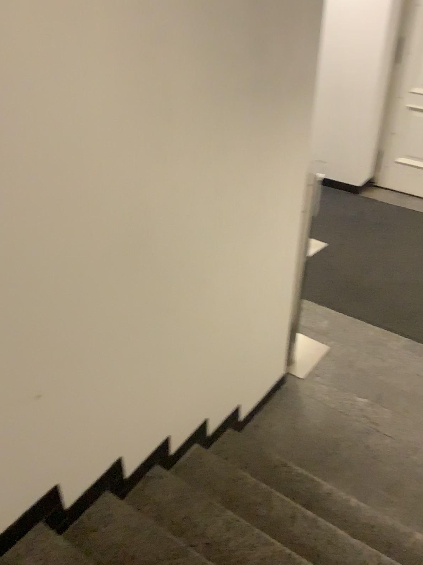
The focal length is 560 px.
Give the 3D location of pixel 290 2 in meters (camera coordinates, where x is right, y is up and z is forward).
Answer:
(0.30, 1.07, 2.17)

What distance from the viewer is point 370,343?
3.95m

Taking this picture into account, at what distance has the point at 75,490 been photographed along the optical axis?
6.84ft

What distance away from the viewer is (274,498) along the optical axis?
258 centimetres

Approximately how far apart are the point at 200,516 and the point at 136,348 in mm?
788

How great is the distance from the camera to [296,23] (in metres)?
2.19

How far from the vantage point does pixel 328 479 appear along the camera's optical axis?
2.98 meters

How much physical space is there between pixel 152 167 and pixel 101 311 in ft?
1.63

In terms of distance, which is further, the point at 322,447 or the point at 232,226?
the point at 322,447

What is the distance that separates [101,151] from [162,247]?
0.50 metres

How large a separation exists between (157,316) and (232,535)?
942 mm

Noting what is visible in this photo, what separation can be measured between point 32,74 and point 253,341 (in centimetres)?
197

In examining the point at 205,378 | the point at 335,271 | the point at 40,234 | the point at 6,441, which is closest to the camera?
the point at 40,234

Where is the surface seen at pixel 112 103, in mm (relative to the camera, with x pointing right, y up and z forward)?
(-277, 500, 1589)

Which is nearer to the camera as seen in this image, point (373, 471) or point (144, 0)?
point (144, 0)

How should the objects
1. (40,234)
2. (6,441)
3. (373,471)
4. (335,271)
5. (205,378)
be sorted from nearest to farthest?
(40,234) < (6,441) < (205,378) < (373,471) < (335,271)

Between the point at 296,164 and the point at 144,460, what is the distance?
1460 millimetres

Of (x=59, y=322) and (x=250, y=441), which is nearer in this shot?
(x=59, y=322)

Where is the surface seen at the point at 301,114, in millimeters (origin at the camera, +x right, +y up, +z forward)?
(383, 715, 2405)

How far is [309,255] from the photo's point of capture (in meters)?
4.97

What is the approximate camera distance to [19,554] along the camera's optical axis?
1.86m

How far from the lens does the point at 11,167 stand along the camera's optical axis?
4.56 ft

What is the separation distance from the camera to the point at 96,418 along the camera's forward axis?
2051 mm
